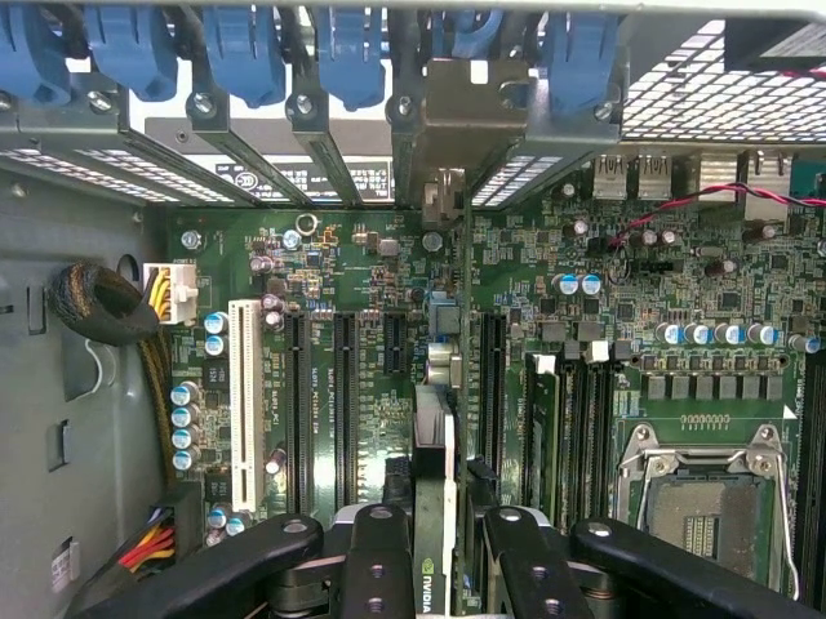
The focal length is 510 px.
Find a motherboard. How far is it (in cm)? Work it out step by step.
Position in the image: (633, 392)
Edges: (172, 336), (805, 391)
Apparent size = √((805 − 172)² + (391 − 336)²) = 635 px
Physical size ≈ 27.4 cm
Distance = focal length × physical size / apparent size = 510 × 27.4 / 635 = 22.0 cm
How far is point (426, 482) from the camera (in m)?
0.13
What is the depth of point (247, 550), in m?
0.09
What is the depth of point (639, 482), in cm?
22.0
